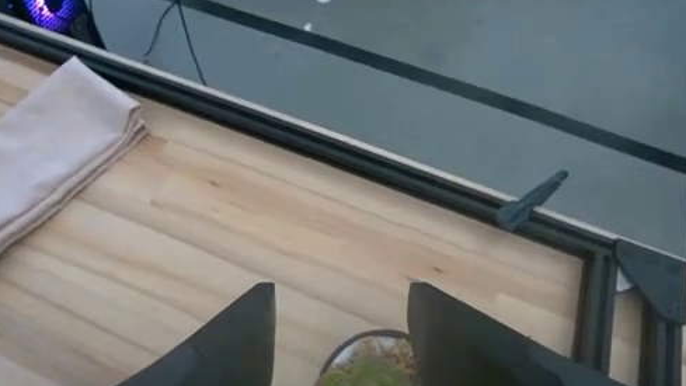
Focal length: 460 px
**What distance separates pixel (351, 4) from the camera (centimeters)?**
Looks like 188.1 centimeters.

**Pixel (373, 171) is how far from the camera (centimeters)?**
Somewhere near 44.2 centimeters.

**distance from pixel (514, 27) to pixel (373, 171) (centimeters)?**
Looks like 173.4 centimeters.

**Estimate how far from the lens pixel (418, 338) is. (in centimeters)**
About 9.8 centimeters.

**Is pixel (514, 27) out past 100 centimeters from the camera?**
Yes.

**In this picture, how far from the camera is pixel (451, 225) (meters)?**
I'd say 0.438 meters.

